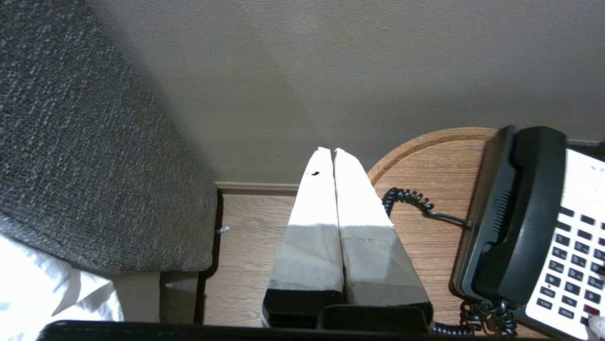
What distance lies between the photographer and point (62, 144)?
29.9 centimetres

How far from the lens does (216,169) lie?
0.851m

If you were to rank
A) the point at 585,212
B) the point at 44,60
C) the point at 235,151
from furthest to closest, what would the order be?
the point at 235,151 → the point at 585,212 → the point at 44,60

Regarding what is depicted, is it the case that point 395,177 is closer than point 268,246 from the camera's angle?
Yes

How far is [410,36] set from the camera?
391 mm

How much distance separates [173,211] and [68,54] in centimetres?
32.1

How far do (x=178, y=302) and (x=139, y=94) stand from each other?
1.503 ft

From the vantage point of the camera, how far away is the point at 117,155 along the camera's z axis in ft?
1.277

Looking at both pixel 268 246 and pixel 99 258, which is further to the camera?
pixel 268 246

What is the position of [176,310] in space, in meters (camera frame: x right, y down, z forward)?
(-0.275, 0.286, 0.658)

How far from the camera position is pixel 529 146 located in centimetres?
34.4

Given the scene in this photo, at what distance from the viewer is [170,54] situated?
1.430 ft

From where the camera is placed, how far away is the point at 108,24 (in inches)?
15.21

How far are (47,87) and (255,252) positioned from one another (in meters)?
0.762

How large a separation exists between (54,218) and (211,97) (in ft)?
1.020

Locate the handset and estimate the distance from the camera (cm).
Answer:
(515, 223), 31.8 cm

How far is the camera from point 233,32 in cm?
39.5

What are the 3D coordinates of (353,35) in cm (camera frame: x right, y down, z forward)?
(6.4, -18.4, 39.3)
